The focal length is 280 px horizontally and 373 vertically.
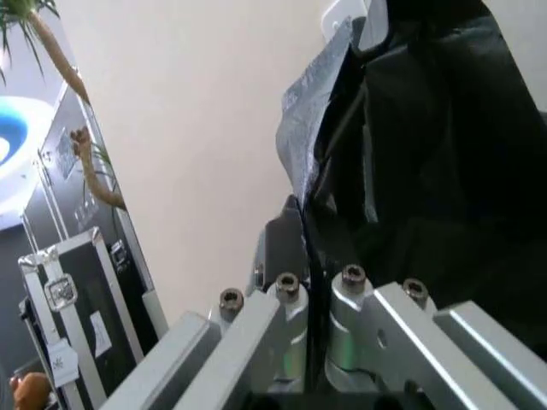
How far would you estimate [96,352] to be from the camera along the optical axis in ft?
3.08

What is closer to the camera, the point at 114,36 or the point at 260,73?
the point at 260,73

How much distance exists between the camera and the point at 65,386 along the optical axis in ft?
2.87

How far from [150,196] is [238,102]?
0.31 meters

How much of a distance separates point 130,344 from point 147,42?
0.82 metres

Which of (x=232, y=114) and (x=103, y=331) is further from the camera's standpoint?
(x=103, y=331)

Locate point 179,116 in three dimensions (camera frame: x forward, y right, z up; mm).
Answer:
(517, -169, 125)

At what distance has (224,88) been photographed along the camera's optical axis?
443 mm

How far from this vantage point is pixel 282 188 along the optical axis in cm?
41.8

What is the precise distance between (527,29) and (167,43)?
1.622 feet

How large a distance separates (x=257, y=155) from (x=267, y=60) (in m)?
0.11

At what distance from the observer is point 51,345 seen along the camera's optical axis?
87.4 cm

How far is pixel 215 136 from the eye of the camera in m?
0.47

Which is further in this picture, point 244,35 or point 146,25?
point 146,25

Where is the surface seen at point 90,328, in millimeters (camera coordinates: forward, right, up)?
(941, -615, -316)

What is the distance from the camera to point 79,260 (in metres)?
0.96

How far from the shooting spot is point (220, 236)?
517 mm
